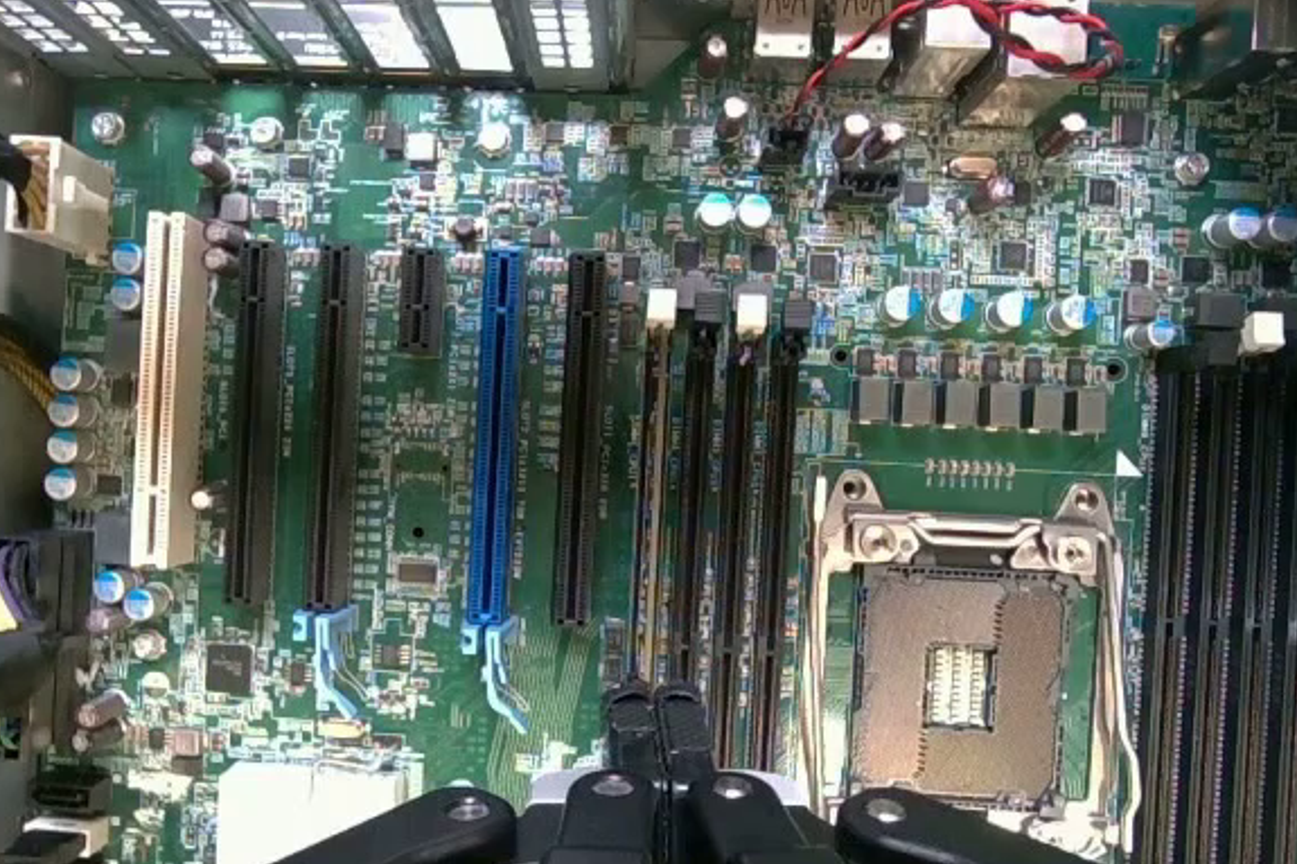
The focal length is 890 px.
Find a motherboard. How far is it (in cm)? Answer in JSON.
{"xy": [483, 409], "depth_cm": 21.3}
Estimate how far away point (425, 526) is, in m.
0.223
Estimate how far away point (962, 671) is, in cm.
21.4
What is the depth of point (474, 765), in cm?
22.2
